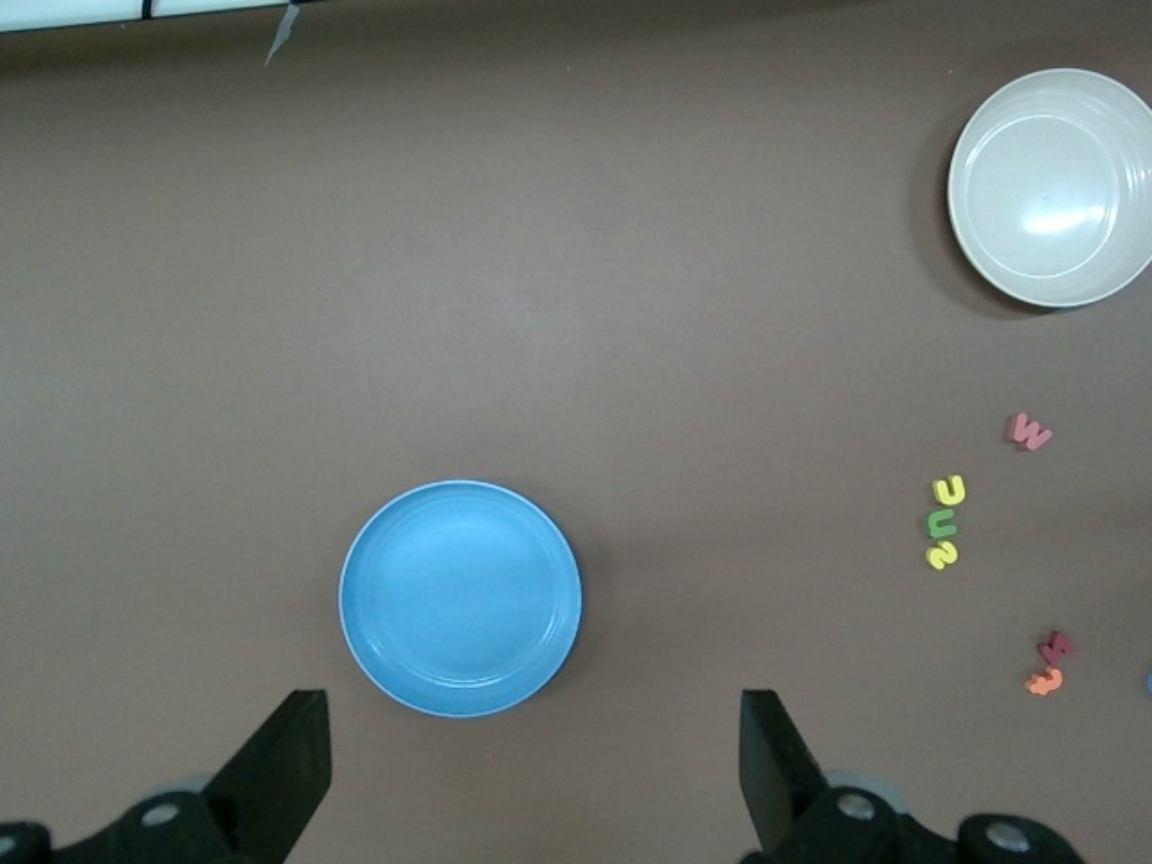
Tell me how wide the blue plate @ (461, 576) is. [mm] The blue plate @ (461, 576): about 197 millimetres.
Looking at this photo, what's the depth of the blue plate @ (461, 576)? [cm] It's about 59.0 centimetres away.
